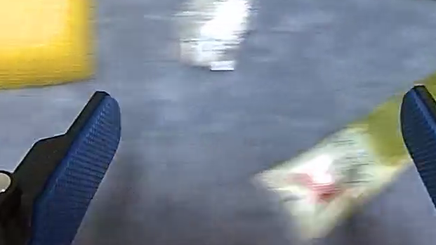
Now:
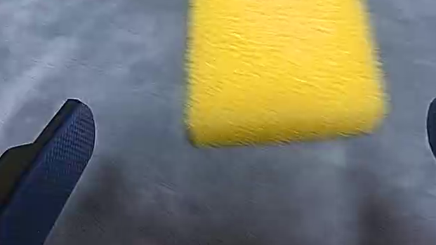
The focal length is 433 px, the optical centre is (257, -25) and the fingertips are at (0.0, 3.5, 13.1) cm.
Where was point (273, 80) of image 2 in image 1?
[3, 37]
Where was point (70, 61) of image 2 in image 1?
out of view
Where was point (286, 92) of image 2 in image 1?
[10, 46]
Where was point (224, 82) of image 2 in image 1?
out of view
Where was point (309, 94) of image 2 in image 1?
[26, 46]
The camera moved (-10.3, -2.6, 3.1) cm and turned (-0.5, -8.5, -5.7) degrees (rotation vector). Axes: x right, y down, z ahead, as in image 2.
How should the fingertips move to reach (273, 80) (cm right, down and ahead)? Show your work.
Match in image 1: (3, 37)
Lens distortion: too large to triangulate
Estimated depth ≈ 16.2 cm
Right of the camera = (x - centre x) * depth / focal length = (273 - 257) * 16.2 / 433 = 0.6 cm
Down from the camera = (y - centre y) * depth / focal length = (80 - (-25)) * 16.2 / 433 = 3.9 cm
From the fingertips = (right, down, depth) - fingertips = (0.6, 3.9, 16.2) - (0.0, 3.5, 13.1) = (0.6, 0.4, 3.1) cm
Is that point where the fingertips would close? no
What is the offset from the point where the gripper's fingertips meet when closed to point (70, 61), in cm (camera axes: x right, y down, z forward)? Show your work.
Match in image 1: out of view, so can't triangulate
Estimated depth ≈ 19.5 cm
Right of the camera ≈ -9.2 cm
Down from the camera ≈ 4.2 cm
From the fingertips = (right, down, depth) - fingertips = (-9.2, 4.2, 19.5) - (0.0, 3.5, 13.1) = (-9.2, 0.7, 6.4) cm
Is that point where the fingertips would close? no
